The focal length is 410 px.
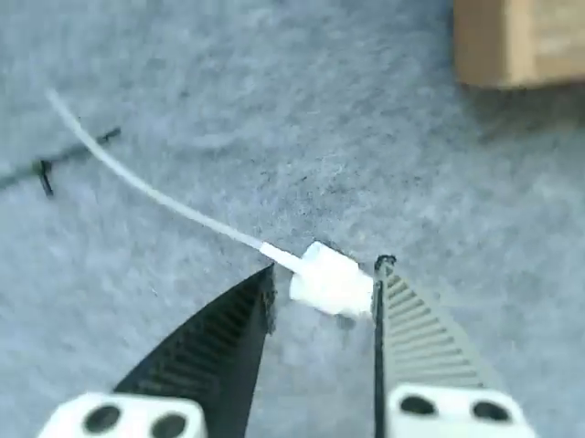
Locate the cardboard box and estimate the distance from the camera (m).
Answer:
(522, 41), 0.096 m

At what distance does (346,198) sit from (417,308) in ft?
0.182

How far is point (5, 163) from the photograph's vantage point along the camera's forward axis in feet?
0.505

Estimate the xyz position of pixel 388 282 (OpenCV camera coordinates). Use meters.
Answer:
(0.027, 0.018, 0.114)

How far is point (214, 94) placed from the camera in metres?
0.138

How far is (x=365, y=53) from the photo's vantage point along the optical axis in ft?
0.428

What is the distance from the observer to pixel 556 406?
0.179 m

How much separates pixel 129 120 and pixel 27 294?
3.65 inches

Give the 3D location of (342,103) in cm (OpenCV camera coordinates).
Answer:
(1.7, -3.8, 13.7)

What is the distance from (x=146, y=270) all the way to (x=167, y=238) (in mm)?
18

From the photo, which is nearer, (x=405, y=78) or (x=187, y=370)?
(x=187, y=370)

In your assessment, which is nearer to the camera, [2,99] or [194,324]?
[194,324]

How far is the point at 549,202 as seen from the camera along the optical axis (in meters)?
0.145

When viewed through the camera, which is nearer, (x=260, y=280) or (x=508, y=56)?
(x=508, y=56)

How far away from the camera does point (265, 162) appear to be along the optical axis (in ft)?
0.480

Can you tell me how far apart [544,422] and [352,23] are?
0.608 ft

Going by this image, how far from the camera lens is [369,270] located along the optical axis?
0.160 meters

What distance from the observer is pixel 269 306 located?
0.126 metres
